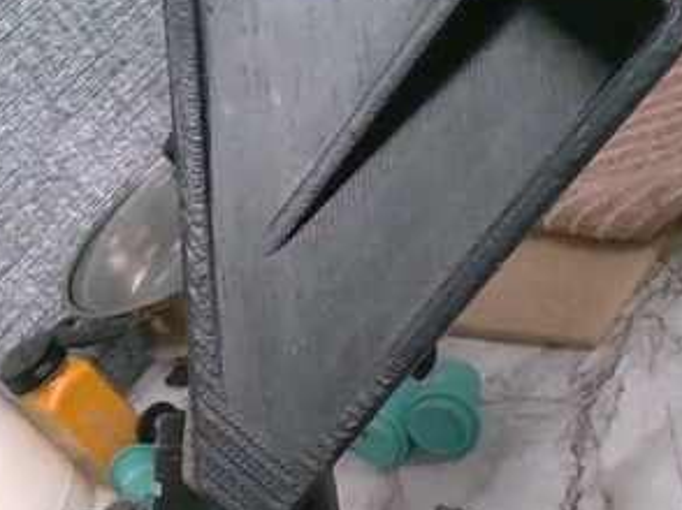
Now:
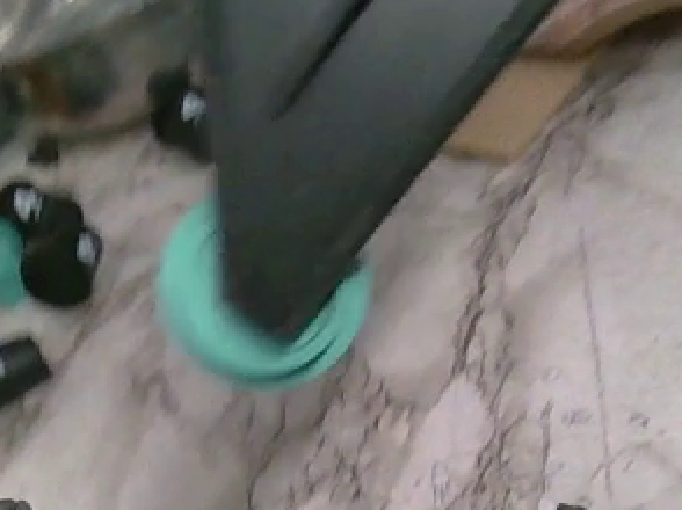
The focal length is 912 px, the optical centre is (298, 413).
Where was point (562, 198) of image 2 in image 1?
[647, 376]
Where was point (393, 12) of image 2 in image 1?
moved
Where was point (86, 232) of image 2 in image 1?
hidden
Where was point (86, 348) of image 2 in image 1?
out of view
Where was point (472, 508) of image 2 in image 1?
out of view
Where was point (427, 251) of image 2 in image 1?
[526, 438]
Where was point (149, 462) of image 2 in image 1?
out of view
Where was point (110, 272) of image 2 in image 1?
hidden
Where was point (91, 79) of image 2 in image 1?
hidden
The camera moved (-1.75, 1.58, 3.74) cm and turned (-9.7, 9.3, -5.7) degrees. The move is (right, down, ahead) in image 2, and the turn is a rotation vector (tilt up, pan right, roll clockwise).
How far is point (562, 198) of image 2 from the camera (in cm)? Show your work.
In image 1: (647, 376)
Lens distortion: small
Corrected for the turn = (647, 376) rotated by (9.7, -9.3, 5.7) degrees = (500, 251)
Disparity in x = 500 − 562 = -62 px
Pixels from centre = 500 − 298 = 202 px
Depth = (focal length × move right − pixels from centre × move ahead) / disparity = (912 × (-1.75) − 202 × 3.74) / (-62) = (-1596 − 755.48) / (-62) = -2351.48 / (-62) = 37.9 cm
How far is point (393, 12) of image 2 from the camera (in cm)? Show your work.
In image 1: it moved, so can't triangulate
Depth by eye ≈ 13.1 cm
